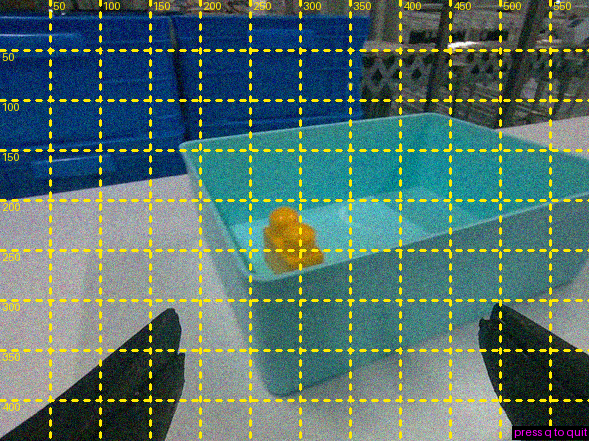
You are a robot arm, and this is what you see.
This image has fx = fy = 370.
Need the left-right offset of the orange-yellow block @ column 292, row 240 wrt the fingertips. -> left 16 millimetres
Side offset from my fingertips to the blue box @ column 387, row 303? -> right 42 millimetres
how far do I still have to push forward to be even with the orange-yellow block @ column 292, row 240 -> 165 millimetres
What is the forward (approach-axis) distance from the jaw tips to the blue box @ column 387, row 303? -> 92 millimetres
